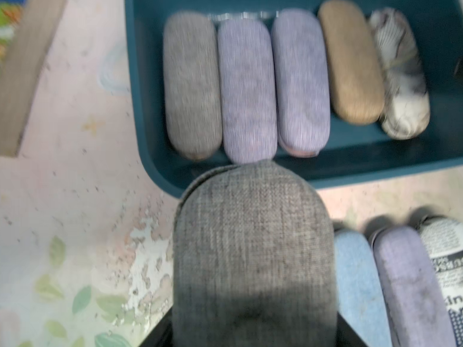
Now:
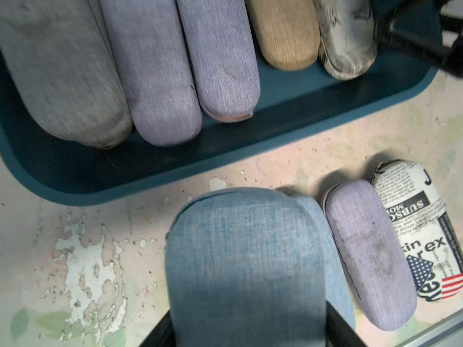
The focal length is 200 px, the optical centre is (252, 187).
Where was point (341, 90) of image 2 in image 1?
[391, 148]
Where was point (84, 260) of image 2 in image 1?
[151, 252]
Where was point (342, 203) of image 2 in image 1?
[391, 245]
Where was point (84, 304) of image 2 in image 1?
[141, 293]
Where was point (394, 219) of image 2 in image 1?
[437, 270]
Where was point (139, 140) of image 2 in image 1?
[221, 159]
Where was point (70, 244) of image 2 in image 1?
[142, 234]
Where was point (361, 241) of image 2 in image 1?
[407, 285]
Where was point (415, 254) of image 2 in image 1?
[457, 310]
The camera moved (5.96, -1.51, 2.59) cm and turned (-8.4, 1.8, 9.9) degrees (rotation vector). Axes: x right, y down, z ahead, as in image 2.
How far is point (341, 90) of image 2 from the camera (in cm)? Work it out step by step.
Same point in image 1: (391, 148)
Lens distortion: small, but non-square pixels can throw off triangulation
Depth by eye ≈ 23.0 cm
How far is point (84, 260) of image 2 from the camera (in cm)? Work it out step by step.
Same point in image 1: (151, 252)
Lens distortion: small, but non-square pixels can throw off triangulation
Depth by eye ≈ 19.9 cm
